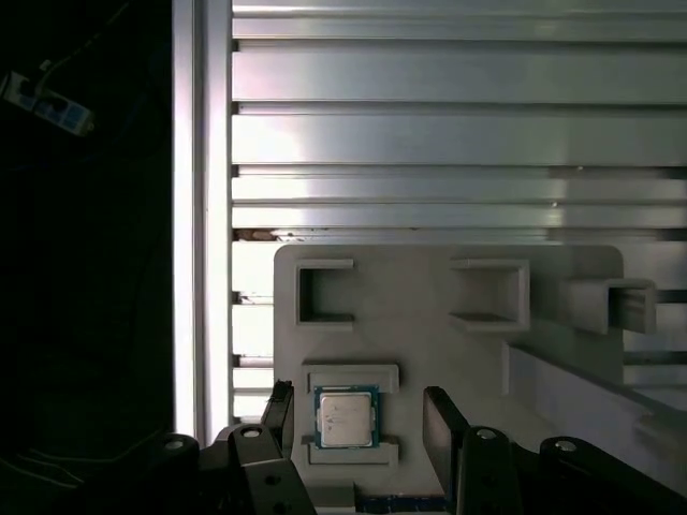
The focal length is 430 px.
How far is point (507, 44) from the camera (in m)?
0.267
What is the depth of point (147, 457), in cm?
9.4
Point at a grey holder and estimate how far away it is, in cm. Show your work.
Position in the image: (595, 305)
Opposite edges: (607, 279), (607, 332)
Size in the image = 332 - 279 = 53 px
Actual size ~ 2.8 cm
Depth = focal length * actual size / size in the image = 430 * 2.8 / 53 = 22.7 cm
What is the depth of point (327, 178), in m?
0.268
